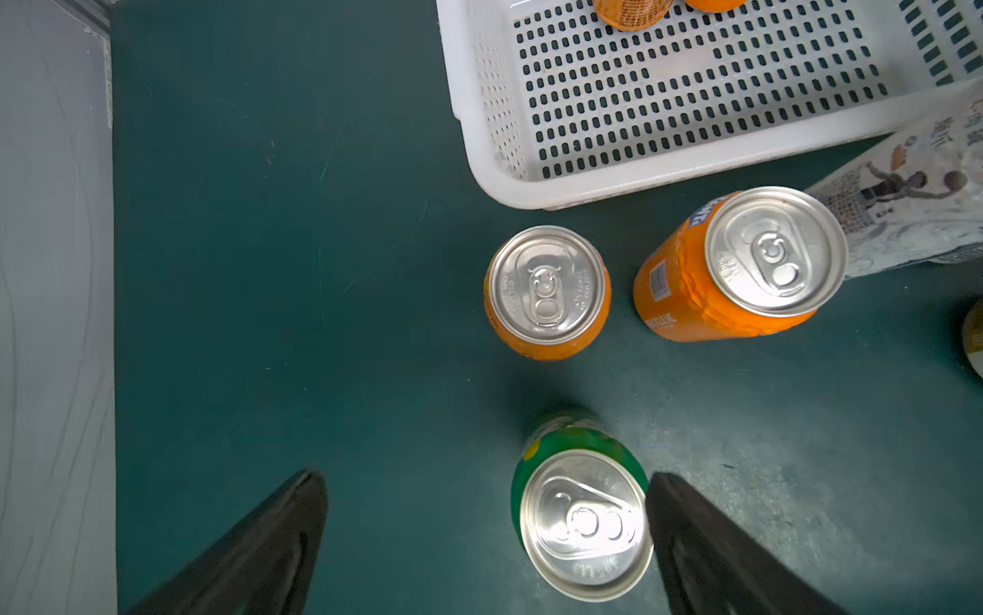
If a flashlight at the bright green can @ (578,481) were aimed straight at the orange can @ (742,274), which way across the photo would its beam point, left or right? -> Right.
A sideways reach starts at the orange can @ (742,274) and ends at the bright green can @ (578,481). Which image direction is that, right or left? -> Left.
